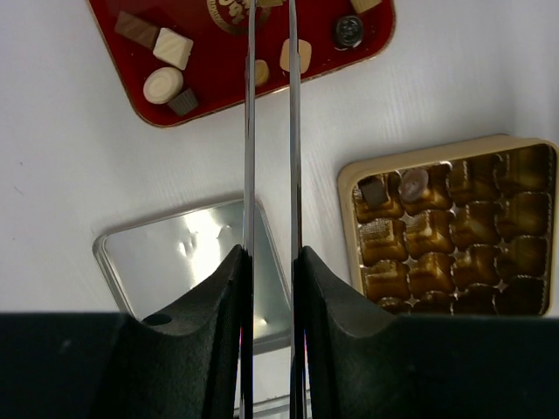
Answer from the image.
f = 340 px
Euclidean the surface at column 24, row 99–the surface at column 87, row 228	0.134 m.
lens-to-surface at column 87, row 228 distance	0.357 m.
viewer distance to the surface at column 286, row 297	0.386 m.
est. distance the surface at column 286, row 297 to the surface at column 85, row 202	0.235 m.
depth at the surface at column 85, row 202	0.348 m.
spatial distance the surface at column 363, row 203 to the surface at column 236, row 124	0.145 m.
